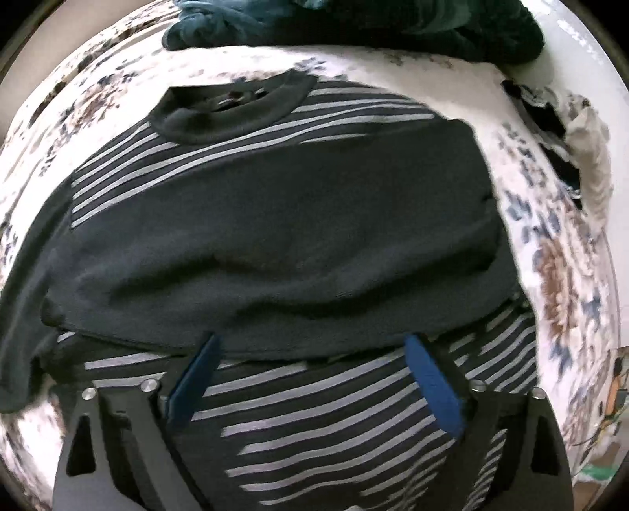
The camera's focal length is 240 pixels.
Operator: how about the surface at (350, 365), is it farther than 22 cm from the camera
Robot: no
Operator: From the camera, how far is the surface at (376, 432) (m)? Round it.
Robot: 0.15 m
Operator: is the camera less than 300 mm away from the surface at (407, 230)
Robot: yes
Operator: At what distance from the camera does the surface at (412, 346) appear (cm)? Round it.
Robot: 10 cm
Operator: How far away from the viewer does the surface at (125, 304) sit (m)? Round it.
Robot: 0.15 m
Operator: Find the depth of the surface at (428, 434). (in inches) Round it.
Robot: 6 in
